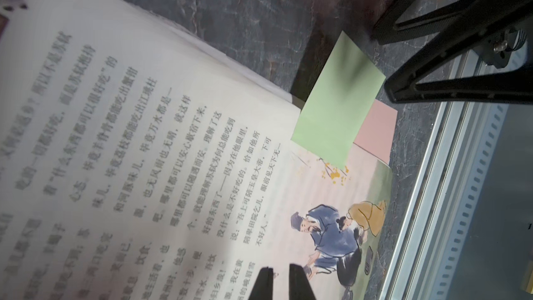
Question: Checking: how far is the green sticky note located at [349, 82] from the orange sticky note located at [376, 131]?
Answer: 5.4 cm

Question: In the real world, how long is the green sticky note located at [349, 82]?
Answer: 8.3 cm

